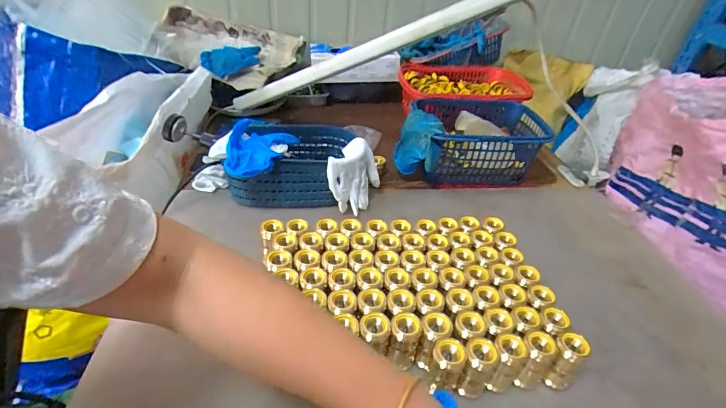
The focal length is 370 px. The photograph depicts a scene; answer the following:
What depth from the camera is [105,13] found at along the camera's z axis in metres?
0.793

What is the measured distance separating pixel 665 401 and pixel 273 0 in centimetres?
148.2

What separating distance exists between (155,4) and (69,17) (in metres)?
0.267

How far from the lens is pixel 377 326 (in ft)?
1.263

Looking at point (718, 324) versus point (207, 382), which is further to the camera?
point (718, 324)

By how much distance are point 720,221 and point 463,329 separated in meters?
0.431

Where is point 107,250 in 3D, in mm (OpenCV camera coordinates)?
(-153, 28, 225)

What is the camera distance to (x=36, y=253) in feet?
0.649

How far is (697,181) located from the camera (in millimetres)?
544

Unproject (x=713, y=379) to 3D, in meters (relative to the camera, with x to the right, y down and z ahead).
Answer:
(0.388, 0.194, 0.414)

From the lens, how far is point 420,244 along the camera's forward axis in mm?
485

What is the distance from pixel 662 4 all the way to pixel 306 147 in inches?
41.97

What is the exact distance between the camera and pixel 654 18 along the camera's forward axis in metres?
1.050

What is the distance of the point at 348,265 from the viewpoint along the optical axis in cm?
44.5

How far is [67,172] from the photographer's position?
0.213 metres

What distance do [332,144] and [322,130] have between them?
1.33 inches

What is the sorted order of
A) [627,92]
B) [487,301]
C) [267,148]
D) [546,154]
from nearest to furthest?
1. [487,301]
2. [267,148]
3. [546,154]
4. [627,92]

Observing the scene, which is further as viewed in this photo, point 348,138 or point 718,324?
point 348,138

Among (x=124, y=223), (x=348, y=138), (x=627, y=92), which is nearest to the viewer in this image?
(x=124, y=223)

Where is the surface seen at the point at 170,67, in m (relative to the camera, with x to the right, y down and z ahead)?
(-0.384, -0.273, 0.745)

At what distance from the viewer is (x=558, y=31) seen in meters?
1.036

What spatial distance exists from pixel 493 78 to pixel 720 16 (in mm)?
563

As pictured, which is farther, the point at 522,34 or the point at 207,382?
the point at 522,34
